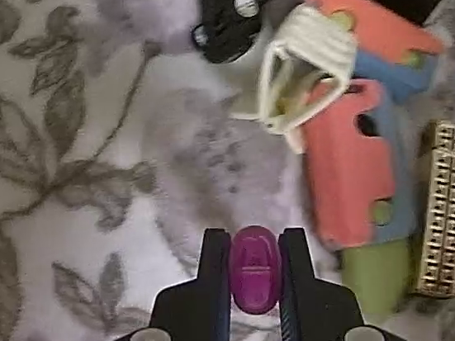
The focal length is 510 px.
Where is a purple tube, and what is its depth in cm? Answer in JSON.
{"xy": [256, 260], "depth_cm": 11.3}
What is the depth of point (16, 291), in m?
0.17
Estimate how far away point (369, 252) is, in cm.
19.4
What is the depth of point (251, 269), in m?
0.11
